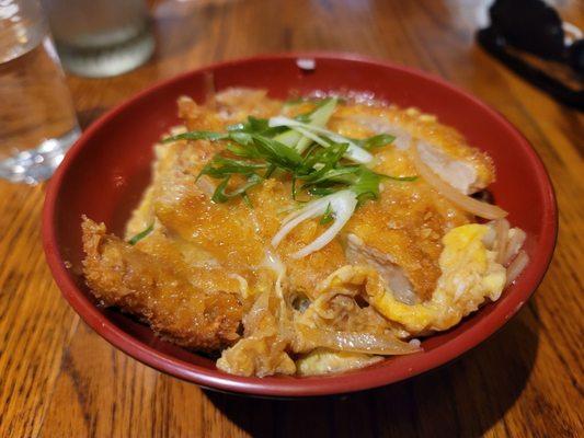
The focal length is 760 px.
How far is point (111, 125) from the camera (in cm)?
31.0
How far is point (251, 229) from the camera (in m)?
0.263
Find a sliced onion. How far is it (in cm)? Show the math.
Position in the image: (353, 342)
Edge pixels: (297, 334), (420, 349)
Size in pixels = sqrt((420 - 297)**2 + (349 - 334)**2) = 124 px
Real size ~ 3.9 cm
Distance from the camera = focal length * real size / size in pixels = 760 * 3.9 / 124 = 23.9 cm
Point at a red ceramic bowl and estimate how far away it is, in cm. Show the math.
Position in the image: (126, 176)
Edge pixels: (43, 216), (551, 198)
Size in pixels = sqrt((551 - 43)**2 + (216 - 198)**2) = 508 px
Real size ~ 19.4 cm
Distance from the camera = focal length * real size / size in pixels = 760 * 19.4 / 508 = 29.0 cm
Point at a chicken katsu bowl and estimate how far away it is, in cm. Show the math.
Position in the image: (298, 226)
Edge pixels: (44, 230), (552, 217)
Size in pixels = sqrt((552 - 44)**2 + (230 - 217)**2) = 508 px
Real size ~ 17.6 cm
Distance from the camera = focal length * real size / size in pixels = 760 * 17.6 / 508 = 26.3 cm
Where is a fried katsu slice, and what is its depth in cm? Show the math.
Position in the image: (158, 292)
Edge pixels: (83, 248), (236, 339)
Size in pixels = sqrt((236 - 83)**2 + (339 - 248)**2) = 178 px
Real size ~ 5.6 cm
Distance from the camera = focal length * real size / size in pixels = 760 * 5.6 / 178 = 23.9 cm
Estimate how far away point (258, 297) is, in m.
0.248
